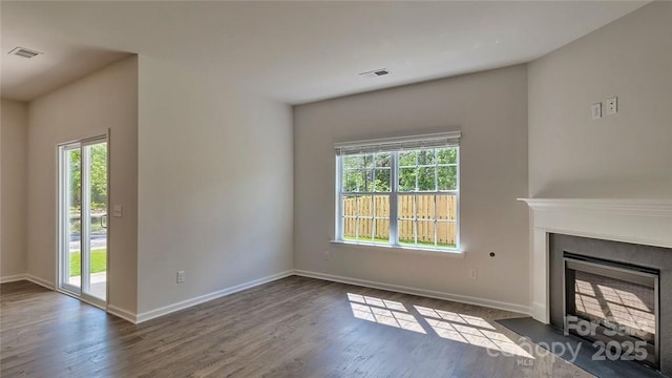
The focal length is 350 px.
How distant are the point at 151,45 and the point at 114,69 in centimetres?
76

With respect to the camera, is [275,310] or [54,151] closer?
[275,310]

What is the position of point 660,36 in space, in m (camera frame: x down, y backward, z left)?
(-1.10, -2.48, -2.34)

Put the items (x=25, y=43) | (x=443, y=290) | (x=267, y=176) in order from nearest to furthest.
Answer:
(x=25, y=43) → (x=443, y=290) → (x=267, y=176)

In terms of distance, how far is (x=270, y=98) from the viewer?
4.99m

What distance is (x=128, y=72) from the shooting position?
352cm

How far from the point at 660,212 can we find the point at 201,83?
439cm

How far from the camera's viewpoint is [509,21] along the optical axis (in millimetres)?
2783

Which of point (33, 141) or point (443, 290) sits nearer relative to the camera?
point (443, 290)

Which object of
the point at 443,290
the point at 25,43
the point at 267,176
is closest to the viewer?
the point at 25,43

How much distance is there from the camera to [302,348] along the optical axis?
288cm

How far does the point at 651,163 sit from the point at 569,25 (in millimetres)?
1270

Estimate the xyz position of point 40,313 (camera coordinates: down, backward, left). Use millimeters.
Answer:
(1330, -3695, 3159)

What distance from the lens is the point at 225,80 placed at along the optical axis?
4.26 meters

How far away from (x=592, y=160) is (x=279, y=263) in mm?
4014

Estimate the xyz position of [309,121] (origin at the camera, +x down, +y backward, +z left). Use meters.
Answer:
(-1.04, -5.30, 0.41)

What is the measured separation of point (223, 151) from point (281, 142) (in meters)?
1.12

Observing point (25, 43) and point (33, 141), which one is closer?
point (25, 43)

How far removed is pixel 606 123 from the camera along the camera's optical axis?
9.47ft

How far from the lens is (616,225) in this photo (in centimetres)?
268

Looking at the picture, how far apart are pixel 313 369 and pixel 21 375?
2044 mm

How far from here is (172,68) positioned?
3738 millimetres

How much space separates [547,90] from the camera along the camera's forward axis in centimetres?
343
